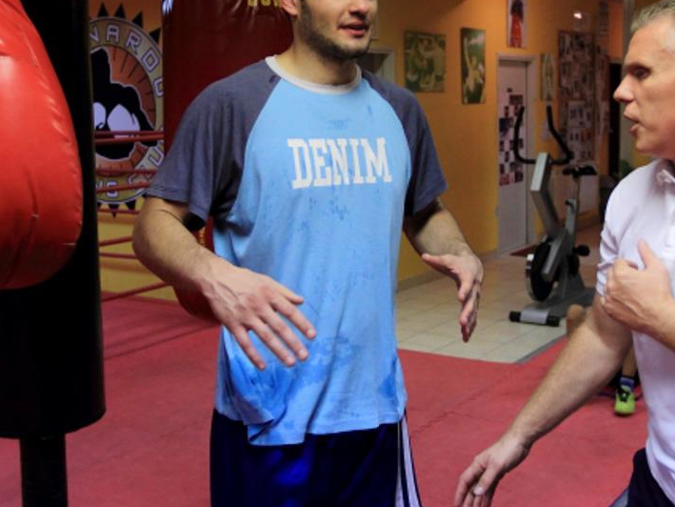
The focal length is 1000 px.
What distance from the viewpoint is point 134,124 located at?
304 inches

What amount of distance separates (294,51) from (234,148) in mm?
263

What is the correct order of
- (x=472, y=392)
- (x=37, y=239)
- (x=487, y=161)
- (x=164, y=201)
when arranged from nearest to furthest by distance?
1. (x=37, y=239)
2. (x=164, y=201)
3. (x=472, y=392)
4. (x=487, y=161)

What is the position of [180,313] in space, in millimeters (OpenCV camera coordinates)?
(-1172, 443, 7428)

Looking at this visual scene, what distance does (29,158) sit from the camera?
1448mm

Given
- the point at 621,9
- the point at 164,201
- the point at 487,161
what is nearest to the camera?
the point at 164,201

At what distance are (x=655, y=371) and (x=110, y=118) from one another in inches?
264

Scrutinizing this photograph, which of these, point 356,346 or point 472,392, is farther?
point 472,392

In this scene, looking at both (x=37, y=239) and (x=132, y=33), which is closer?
(x=37, y=239)

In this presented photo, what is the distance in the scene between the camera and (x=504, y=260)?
9903 mm

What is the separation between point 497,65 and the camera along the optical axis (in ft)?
32.7

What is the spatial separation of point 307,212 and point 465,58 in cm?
764

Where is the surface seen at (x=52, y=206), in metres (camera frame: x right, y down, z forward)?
(-0.43, -0.07, 1.49)

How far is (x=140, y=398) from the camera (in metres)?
5.23

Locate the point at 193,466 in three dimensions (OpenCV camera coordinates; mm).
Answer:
(-609, 900, 4224)

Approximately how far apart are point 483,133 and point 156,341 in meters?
4.40

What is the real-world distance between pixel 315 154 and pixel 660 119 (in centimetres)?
67

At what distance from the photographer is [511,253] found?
34.0 ft

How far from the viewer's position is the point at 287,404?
1963mm

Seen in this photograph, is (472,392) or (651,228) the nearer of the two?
(651,228)

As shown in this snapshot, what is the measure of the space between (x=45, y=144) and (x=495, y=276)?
774cm

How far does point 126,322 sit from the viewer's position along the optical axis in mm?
7184

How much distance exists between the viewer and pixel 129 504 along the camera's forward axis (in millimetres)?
3805
